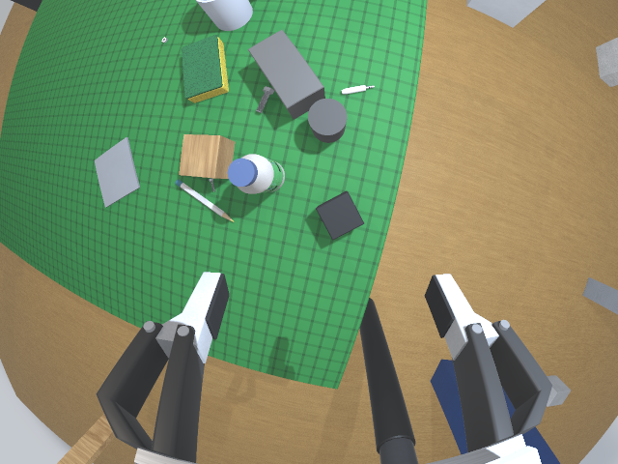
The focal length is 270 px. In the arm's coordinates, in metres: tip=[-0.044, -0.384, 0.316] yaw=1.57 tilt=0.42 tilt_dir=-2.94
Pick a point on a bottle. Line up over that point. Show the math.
Bottle: pixel (257, 174)
Where the gripper would land: (332, 220)
Error right in the picture ~ -0.081 m
Error up in the picture ~ 0.057 m
Picture right, in the arm's axes = (cos(yaw), sin(yaw)) = (cos(1.57), sin(1.57)) = (0.001, 1.000)
Picture up, in the arm's axes = (-sin(yaw), cos(yaw)) = (-1.000, 0.001)
Move = error right * picture right + error up * picture up = -0.081 * (0.001, 1.000) + 0.057 * (-1.000, 0.001) = (-0.057, -0.081) m
Target = tip + move = (-0.044, -0.384) + (-0.057, -0.081) = (-0.101, -0.465) m
Length of the move = sqrt((-0.057)**2 + (-0.081)**2) = 0.099 m
Lined up to begin with (within 0.02 m)? 0.099 >= 0.02, so no
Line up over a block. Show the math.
Block: pixel (340, 215)
Where the gripper would land: (332, 220)
Error right in the picture ~ 0.010 m
Error up in the picture ~ 0.008 m
Picture right, in the arm's axes = (cos(yaw), sin(yaw)) = (cos(1.57), sin(1.57)) = (0.001, 1.000)
Picture up, in the arm's axes = (-sin(yaw), cos(yaw)) = (-1.000, 0.001)
Move = error right * picture right + error up * picture up = 0.010 * (0.001, 1.000) + 0.008 * (-1.000, 0.001) = (-0.008, 0.010) m
Target = tip + move = (-0.044, -0.384) + (-0.008, 0.010) = (-0.052, -0.374) m
Length of the move = sqrt((-0.008)**2 + 0.010**2) = 0.013 m
Lined up to begin with (within 0.02 m)? 0.013 < 0.02, so yes
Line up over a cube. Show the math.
Cube: pixel (206, 156)
Where the gripper would land: (332, 220)
Error right in the picture ~ -0.173 m
Error up in the picture ~ 0.087 m
Picture right, in the arm's axes = (cos(yaw), sin(yaw)) = (cos(1.57), sin(1.57)) = (0.001, 1.000)
Picture up, in the arm's axes = (-sin(yaw), cos(yaw)) = (-1.000, 0.001)
Move = error right * picture right + error up * picture up = -0.173 * (0.001, 1.000) + 0.087 * (-1.000, 0.001) = (-0.087, -0.173) m
Target = tip + move = (-0.044, -0.384) + (-0.087, -0.173) = (-0.131, -0.557) m
Length of the move = sqrt((-0.087)**2 + (-0.173)**2) = 0.194 m
Lined up to begin with (within 0.02 m)? 0.194 >= 0.02, so no
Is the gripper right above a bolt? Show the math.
Bolt: pixel (265, 99)
Where the gripper would land: (332, 220)
Error right in the picture ~ -0.103 m
Error up in the picture ~ 0.177 m
Picture right, in the arm's axes = (cos(yaw), sin(yaw)) = (cos(1.57), sin(1.57)) = (0.001, 1.000)
Picture up, in the arm's axes = (-sin(yaw), cos(yaw)) = (-1.000, 0.001)
Move = error right * picture right + error up * picture up = -0.103 * (0.001, 1.000) + 0.177 * (-1.000, 0.001) = (-0.177, -0.103) m
Target = tip + move = (-0.044, -0.384) + (-0.177, -0.103) = (-0.221, -0.487) m
Length of the move = sqrt((-0.177)**2 + (-0.103)**2) = 0.205 m
Lined up (within 0.02 m)? 0.205 >= 0.02, so no
